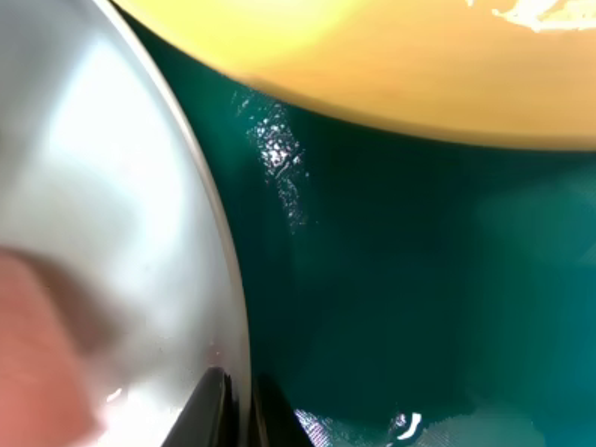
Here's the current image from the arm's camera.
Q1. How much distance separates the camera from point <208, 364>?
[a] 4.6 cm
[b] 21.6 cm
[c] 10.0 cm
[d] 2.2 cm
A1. c

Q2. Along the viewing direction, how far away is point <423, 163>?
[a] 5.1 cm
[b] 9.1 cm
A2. b

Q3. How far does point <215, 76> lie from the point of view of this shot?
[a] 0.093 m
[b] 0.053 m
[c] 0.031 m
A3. a

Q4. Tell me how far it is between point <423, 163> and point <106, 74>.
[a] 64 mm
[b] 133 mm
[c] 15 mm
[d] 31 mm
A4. a

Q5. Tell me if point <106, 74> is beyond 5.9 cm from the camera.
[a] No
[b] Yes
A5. b

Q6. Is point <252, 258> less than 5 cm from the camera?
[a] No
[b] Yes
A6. a

